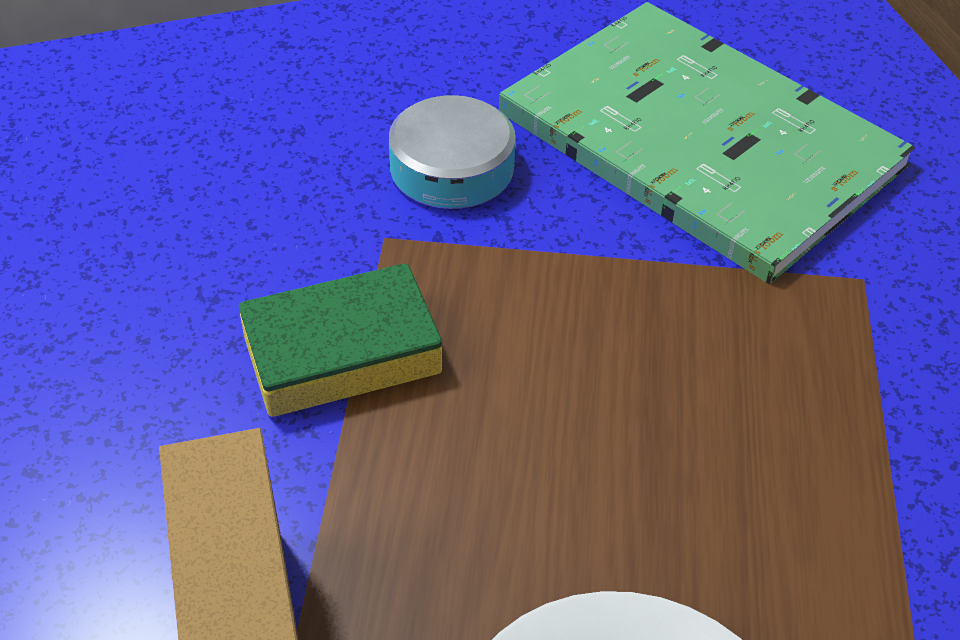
[INFO] depth reading for the book at pixel (708, 138): 34.2 inches.
[INFO] the spot at pixel (158, 502) vs the can at pixel (452, 152) nearer: The spot at pixel (158, 502).
[INFO] 3D distance between the can at pixel (452, 152) and the book at pixel (708, 138): 7.1 inches.
[INFO] nearest to cam (the spot at pixel (325, 203)|the sponge at pixel (340, 339)): The sponge at pixel (340, 339).
[INFO] the spot at pixel (670, 466) observed depth: 27.7 inches.
